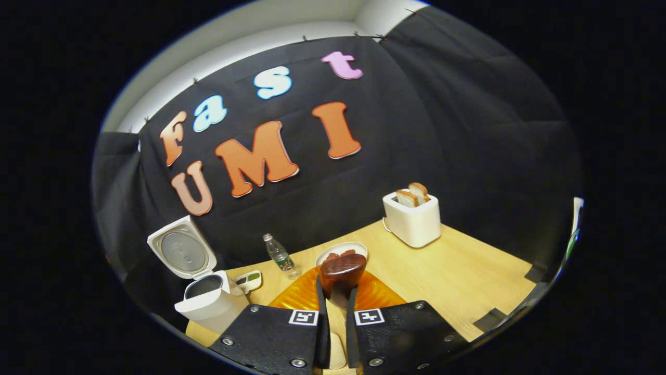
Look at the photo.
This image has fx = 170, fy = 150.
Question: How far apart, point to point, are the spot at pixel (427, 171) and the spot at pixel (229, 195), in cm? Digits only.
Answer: 99.7

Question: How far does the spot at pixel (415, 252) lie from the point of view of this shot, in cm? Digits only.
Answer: 41.9

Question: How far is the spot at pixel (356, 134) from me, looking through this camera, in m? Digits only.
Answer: 0.706

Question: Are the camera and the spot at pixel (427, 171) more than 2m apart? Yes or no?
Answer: no

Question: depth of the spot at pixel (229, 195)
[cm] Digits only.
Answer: 68.0

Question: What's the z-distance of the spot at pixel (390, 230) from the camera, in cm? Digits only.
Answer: 59.0

